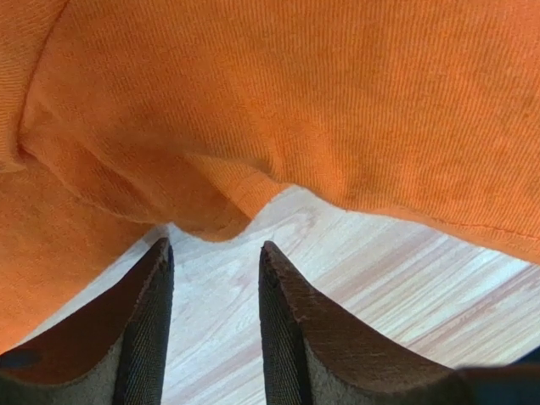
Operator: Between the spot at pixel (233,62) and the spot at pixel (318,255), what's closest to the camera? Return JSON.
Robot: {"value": "spot at pixel (233,62)"}
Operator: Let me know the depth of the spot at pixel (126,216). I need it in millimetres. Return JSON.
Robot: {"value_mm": 120}
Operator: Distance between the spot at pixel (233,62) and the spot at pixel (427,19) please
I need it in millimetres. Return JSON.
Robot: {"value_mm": 34}
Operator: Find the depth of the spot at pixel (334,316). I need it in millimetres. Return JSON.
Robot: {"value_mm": 94}
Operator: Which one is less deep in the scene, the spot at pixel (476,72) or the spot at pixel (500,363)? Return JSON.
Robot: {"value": "spot at pixel (476,72)"}
